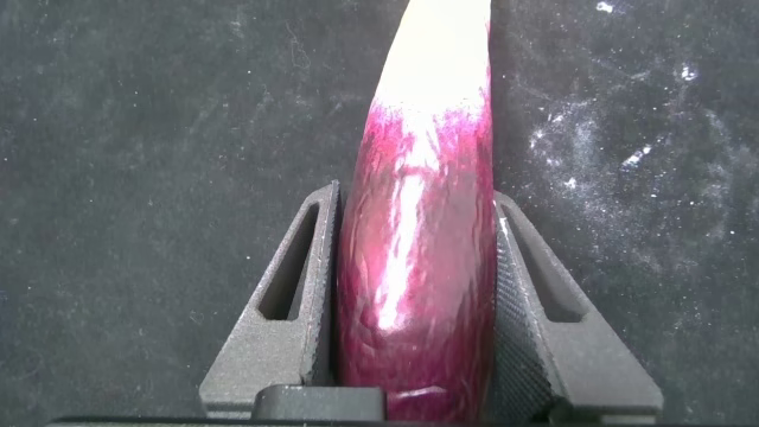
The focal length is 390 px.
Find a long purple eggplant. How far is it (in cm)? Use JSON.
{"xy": [418, 235], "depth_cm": 9.4}
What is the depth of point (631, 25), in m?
0.139
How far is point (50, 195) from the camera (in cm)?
13.6
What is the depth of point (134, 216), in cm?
13.4
